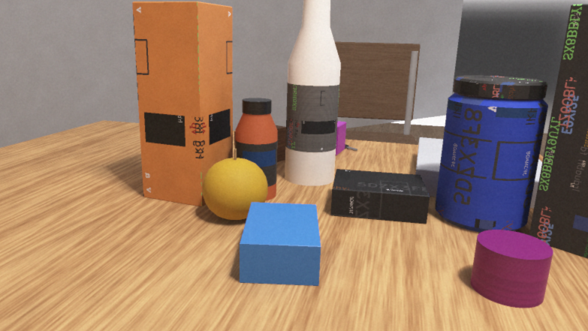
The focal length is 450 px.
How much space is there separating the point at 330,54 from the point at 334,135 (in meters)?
0.092

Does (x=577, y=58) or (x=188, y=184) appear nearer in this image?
(x=577, y=58)

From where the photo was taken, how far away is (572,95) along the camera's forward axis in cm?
36.0

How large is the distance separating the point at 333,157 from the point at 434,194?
119 millimetres

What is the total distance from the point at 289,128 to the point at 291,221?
19.6 cm

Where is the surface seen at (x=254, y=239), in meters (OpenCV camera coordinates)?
(-0.027, 0.051, 0.314)

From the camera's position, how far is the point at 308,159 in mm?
518

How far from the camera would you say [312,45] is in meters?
0.490

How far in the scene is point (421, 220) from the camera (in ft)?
1.403

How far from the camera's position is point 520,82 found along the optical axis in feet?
1.253

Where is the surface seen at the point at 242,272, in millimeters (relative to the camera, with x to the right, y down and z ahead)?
(-35, 73, 313)

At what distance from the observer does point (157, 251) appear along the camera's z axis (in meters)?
0.355

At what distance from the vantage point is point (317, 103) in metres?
0.501

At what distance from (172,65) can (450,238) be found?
0.970 feet

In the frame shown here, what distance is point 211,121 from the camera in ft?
1.465

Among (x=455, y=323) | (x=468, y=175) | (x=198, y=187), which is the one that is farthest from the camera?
(x=198, y=187)

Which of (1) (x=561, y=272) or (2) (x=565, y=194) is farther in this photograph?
(2) (x=565, y=194)
